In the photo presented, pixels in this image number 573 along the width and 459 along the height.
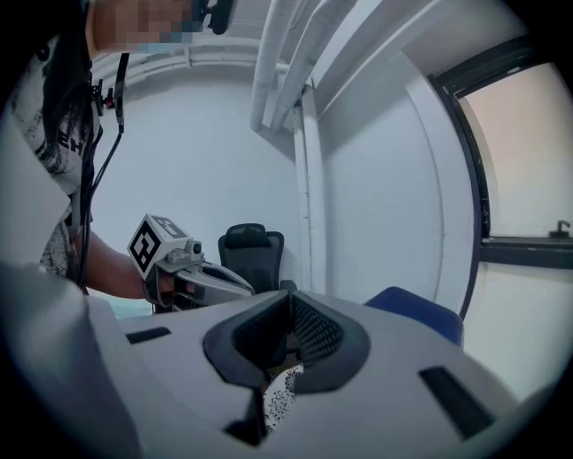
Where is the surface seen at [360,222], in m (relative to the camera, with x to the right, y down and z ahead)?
(0.362, -0.027, 0.641)

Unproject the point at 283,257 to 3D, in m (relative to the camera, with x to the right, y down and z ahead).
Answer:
(-0.049, 0.251, 1.125)

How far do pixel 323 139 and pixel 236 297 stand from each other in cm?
105.1

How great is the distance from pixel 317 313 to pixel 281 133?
53.08 inches

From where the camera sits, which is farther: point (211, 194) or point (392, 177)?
point (211, 194)

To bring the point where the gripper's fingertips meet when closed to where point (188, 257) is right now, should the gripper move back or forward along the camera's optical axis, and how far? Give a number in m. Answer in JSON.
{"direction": "forward", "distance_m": 0.071}

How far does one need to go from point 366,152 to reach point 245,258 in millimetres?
936

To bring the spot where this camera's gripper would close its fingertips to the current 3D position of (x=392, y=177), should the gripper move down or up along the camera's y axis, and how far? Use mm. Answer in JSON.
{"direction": "up", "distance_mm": 249}

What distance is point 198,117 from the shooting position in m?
0.83

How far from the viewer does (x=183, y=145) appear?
81.8 cm

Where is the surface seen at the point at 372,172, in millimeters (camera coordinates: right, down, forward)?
(374, -251, 531)

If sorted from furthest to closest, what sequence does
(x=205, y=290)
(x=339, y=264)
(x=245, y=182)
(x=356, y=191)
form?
1. (x=245, y=182)
2. (x=339, y=264)
3. (x=356, y=191)
4. (x=205, y=290)

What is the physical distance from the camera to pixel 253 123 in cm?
91.5

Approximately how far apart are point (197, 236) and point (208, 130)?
0.87 metres

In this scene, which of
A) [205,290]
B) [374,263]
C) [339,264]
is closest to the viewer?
[205,290]

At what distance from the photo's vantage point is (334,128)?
717mm

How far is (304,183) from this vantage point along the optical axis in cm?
79.4

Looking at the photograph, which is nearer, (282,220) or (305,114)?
(305,114)

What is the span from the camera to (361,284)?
0.64m

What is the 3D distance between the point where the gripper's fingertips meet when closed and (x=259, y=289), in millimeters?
846

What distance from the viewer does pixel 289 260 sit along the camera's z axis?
1.14 m

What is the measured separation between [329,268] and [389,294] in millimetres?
598

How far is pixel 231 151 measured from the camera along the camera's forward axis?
94.8 centimetres

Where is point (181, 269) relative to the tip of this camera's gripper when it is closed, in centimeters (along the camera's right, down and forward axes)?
(-14.3, 0.4, 4.8)

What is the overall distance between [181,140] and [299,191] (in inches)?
41.67

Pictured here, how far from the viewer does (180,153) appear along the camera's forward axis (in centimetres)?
81.8

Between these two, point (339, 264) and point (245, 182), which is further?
point (245, 182)
